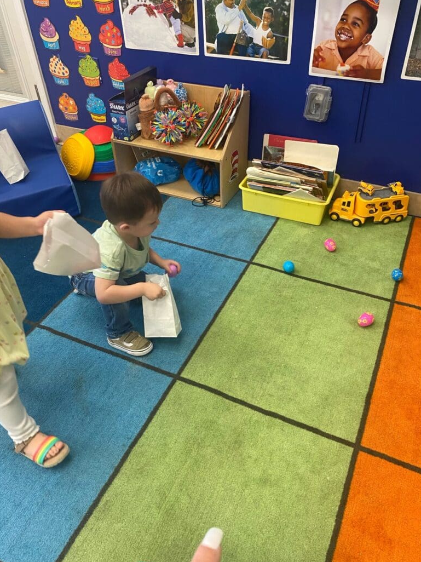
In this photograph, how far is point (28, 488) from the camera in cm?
123

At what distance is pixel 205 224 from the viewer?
2248 millimetres

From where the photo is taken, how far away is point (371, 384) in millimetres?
1469

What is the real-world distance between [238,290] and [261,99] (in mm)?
1080

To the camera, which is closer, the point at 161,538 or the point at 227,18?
the point at 161,538

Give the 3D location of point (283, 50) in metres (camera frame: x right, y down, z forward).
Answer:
(0.34, -1.09, 2.08)

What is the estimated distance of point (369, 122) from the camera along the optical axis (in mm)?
2111

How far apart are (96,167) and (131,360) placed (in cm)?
149

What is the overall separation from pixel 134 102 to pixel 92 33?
0.55m

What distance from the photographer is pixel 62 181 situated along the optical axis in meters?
2.24

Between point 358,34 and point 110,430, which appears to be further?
point 358,34

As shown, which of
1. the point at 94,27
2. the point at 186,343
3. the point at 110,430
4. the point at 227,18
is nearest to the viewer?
the point at 110,430

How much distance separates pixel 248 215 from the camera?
231 centimetres

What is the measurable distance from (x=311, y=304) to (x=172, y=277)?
572 mm

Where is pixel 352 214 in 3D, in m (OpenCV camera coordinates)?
(0.71, -0.33, 2.19)

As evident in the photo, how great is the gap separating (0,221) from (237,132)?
4.87 ft

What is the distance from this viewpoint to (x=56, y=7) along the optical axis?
98.6 inches

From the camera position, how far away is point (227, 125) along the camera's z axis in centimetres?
222

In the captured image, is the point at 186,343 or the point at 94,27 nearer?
the point at 186,343

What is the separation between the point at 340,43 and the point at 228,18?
0.55 metres

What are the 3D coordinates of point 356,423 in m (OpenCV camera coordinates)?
(0.45, 0.44, 1.36)

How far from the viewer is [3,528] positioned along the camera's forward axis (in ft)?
3.79

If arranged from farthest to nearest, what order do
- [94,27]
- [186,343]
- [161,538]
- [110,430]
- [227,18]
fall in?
[94,27] → [227,18] → [186,343] → [110,430] → [161,538]
